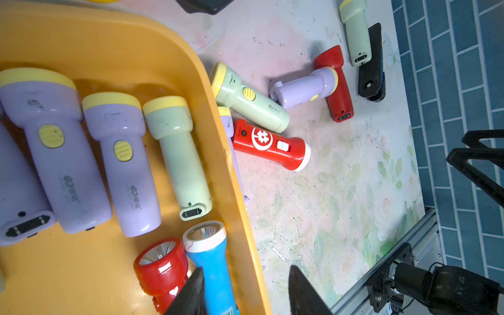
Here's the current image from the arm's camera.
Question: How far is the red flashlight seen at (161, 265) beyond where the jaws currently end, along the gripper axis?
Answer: 4.4 centimeters

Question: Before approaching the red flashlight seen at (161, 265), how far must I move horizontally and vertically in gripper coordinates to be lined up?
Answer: 7.7 centimeters left and 5.8 centimeters down

